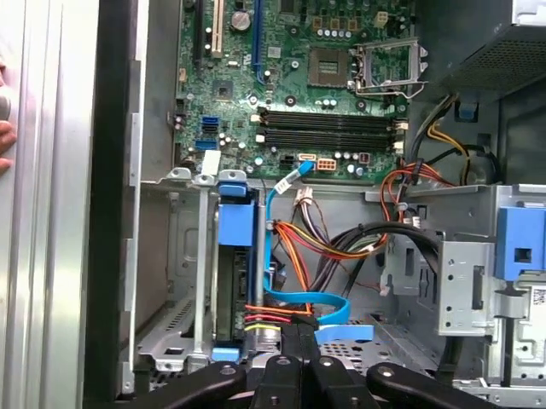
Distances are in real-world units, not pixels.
direct distance the spot at [87, 135]–the spot at [25, 149]: 7.1 centimetres
drive cage position in the image: [171, 324]
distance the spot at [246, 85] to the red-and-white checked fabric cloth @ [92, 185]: not in frame
estimated depth of the spot at [265, 166]: 36.0 centimetres
